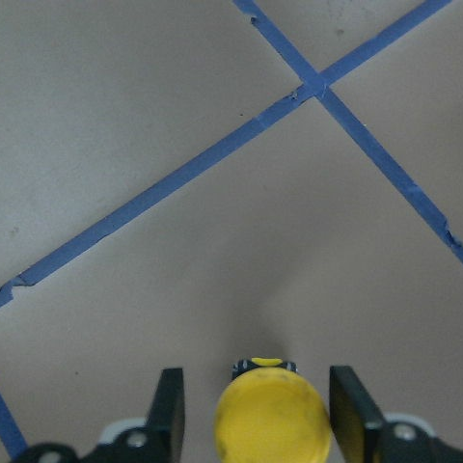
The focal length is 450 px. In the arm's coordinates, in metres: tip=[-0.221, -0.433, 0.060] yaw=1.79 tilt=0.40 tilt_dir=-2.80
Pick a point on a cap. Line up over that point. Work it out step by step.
Cap: at (272, 421)
Spot straight below the gripper: (256, 396)
Offset right in the picture ≈ 0.005 m
Offset up in the picture ≈ -0.006 m
Picture right, in the arm's axes = (cos(yaw), sin(yaw)) = (cos(1.79), sin(1.79)) = (-0.217, 0.976)
Picture up, in the arm's axes = (-sin(yaw), cos(yaw)) = (-0.976, -0.217)
Move = offset right × picture right + offset up × picture up = 0.005 × (-0.217, 0.976) + (-0.006) × (-0.976, -0.217) = (0.005, 0.006) m
Goal = tip + move = (-0.221, -0.433) + (0.005, 0.006) = (-0.216, -0.427) m
Length of the move = √(0.005² + 0.006²) = 0.008 m
Already lined up (within 0.02 m)? 0.008 < 0.02, so yes
